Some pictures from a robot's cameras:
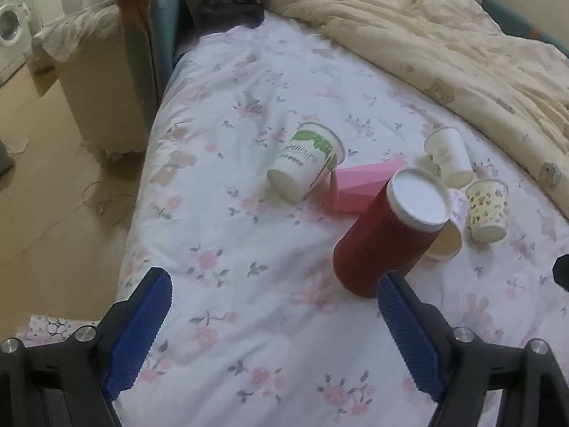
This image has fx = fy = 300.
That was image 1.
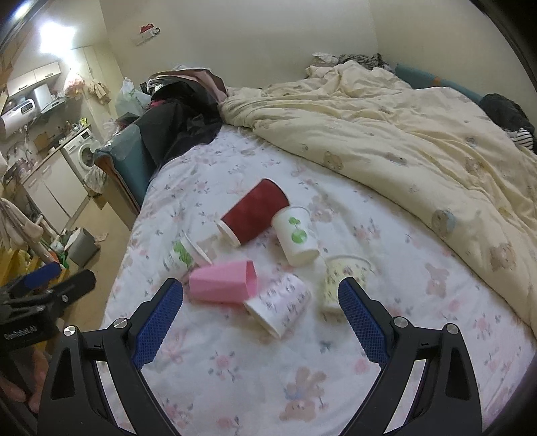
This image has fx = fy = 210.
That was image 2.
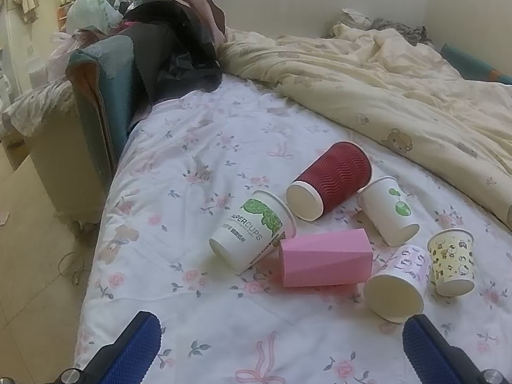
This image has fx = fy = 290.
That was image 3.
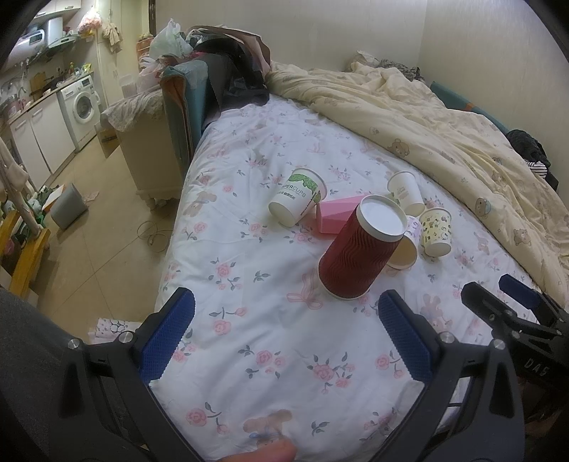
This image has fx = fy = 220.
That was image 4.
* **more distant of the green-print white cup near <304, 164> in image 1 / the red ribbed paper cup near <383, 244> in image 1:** The green-print white cup.
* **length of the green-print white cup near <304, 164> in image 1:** 9.8 cm.
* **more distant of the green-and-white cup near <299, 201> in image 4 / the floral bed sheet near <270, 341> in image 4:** The green-and-white cup.
